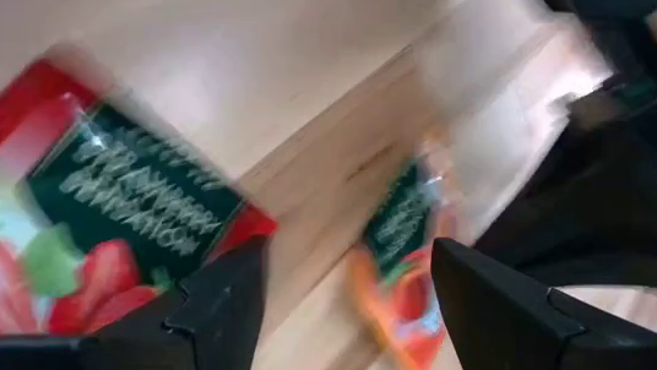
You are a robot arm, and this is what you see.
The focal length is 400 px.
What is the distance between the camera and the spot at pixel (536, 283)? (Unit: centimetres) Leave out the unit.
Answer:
7.8
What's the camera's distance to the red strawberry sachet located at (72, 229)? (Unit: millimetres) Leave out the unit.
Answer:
78
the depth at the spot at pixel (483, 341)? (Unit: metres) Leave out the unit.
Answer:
0.080
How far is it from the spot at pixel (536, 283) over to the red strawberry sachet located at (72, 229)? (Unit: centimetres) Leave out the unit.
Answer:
9.3
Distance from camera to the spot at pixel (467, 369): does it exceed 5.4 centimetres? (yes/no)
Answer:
yes
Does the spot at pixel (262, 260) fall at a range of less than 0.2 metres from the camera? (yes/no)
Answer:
yes
